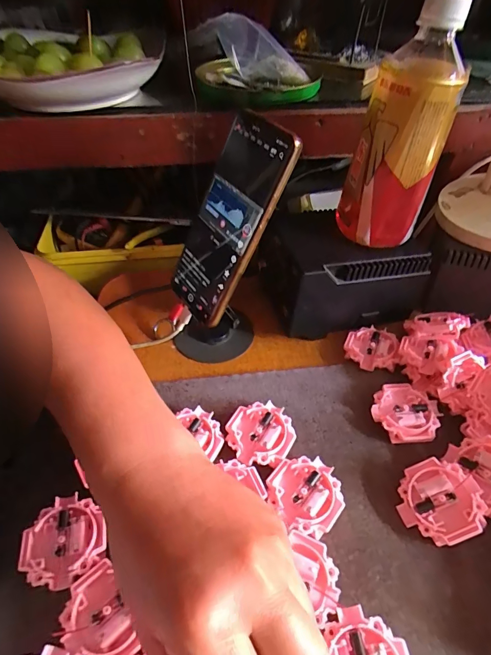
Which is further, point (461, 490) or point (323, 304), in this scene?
point (323, 304)

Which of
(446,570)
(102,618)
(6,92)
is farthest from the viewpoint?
(6,92)

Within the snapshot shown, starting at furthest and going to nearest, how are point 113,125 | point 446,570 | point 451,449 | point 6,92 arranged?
point 113,125 → point 6,92 → point 451,449 → point 446,570

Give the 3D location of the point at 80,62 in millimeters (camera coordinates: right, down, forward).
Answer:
(-150, -241, 352)

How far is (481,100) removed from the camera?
15.91 inches

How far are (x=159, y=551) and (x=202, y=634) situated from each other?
37 millimetres

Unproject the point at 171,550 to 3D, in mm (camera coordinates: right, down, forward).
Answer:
(-31, 94, 162)

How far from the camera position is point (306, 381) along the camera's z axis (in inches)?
14.10

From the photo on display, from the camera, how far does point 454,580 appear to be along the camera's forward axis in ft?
0.82

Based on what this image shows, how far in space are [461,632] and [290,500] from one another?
0.12m

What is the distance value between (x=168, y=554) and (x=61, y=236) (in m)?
0.49

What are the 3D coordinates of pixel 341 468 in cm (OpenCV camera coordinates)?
(7.5, 11.0, 30.1)

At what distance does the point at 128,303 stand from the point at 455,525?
34.8cm

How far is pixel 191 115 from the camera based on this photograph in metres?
0.38

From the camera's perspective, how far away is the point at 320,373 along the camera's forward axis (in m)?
0.37

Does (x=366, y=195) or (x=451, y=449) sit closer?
(x=451, y=449)

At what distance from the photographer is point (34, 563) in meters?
0.24

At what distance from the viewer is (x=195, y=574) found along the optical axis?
152mm

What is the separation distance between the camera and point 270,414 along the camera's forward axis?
31.8cm

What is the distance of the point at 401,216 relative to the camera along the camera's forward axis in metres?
0.35

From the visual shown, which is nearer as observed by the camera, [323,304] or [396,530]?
[396,530]

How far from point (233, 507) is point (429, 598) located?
0.16 m

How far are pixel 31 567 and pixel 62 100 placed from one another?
0.36 m
